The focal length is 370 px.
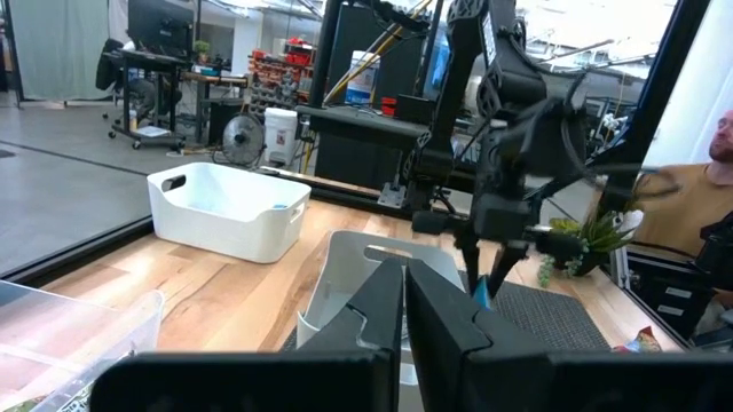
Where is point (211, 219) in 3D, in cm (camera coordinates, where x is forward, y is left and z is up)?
(58.5, 25.1, -1.4)

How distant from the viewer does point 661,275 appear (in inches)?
35.44

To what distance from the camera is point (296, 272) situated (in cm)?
58.7

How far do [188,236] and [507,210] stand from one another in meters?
0.49

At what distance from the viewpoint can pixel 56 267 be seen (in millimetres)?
463

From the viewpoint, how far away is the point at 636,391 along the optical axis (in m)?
0.04

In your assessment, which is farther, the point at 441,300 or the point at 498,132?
the point at 498,132

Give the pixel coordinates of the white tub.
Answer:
(230, 212)

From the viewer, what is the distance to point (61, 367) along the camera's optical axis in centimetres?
32.4

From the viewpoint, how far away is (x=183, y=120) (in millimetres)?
4219

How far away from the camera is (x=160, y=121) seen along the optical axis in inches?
162.66

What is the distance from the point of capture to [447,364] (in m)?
0.07

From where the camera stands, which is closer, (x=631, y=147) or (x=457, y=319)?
(x=457, y=319)

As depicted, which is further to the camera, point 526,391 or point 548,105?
point 548,105

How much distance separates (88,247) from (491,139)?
55.6cm

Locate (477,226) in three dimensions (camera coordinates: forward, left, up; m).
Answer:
(0.420, -0.121, -0.018)

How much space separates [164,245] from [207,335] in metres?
0.24

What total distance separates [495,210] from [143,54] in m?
4.23
